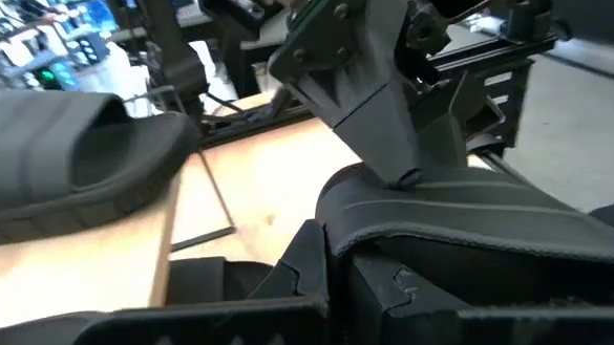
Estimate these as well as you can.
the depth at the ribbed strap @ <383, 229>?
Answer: Roughly 8.3 cm from the viewpoint.
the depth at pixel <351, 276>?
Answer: Roughly 8.0 cm from the viewpoint.
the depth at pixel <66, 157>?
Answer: Roughly 18.4 cm from the viewpoint.
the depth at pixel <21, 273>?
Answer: Roughly 17.5 cm from the viewpoint.
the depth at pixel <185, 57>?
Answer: Roughly 50.3 cm from the viewpoint.
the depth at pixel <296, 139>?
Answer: Roughly 53.5 cm from the viewpoint.
